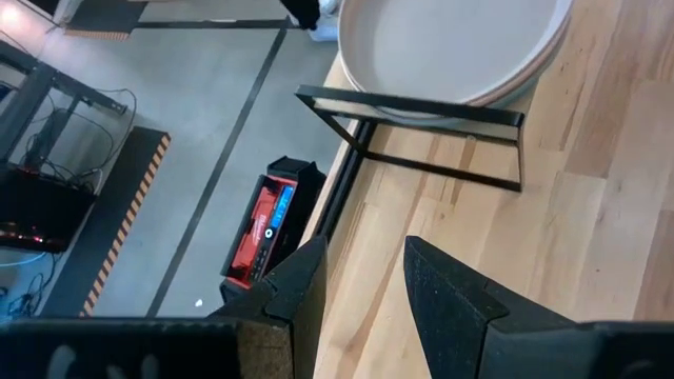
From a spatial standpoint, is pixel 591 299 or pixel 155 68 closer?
pixel 591 299

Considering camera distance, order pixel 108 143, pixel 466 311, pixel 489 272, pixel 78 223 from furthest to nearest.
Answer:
pixel 108 143
pixel 78 223
pixel 489 272
pixel 466 311

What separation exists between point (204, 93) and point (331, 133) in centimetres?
110.1

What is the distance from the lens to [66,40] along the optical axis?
3610 mm

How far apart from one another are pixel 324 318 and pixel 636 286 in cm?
32.3

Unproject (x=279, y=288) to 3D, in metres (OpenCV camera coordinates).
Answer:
(-0.012, 0.020, 0.070)

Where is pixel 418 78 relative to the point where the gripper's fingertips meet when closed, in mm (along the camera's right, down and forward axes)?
(60, -119, 189)

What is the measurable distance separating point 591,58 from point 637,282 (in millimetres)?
251

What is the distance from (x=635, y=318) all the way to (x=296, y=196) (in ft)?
2.971

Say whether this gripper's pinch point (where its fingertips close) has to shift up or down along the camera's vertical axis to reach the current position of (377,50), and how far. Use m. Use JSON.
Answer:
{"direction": "up", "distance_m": 0.151}

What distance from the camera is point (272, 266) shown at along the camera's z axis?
107.4 cm

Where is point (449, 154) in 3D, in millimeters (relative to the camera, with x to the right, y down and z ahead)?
(139, -48, 430)

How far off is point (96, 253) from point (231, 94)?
132.6cm

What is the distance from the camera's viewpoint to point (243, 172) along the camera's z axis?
182.1 centimetres

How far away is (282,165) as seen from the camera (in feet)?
3.797

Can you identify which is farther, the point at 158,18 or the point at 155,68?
the point at 158,18

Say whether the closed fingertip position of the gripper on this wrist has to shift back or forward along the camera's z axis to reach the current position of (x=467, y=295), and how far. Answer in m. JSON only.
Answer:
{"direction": "back", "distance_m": 0.042}

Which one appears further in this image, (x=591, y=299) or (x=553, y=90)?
(x=553, y=90)

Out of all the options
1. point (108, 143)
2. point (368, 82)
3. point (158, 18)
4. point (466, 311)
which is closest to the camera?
point (466, 311)

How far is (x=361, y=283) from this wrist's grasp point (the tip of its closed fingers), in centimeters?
33.0

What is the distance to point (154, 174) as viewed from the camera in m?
2.183

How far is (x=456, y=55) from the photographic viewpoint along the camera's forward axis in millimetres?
290

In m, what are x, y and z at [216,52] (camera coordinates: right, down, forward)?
(-0.842, -0.962, 2.327)

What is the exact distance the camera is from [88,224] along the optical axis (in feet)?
7.527

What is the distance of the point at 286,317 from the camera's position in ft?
0.192

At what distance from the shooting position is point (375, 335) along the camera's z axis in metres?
0.397
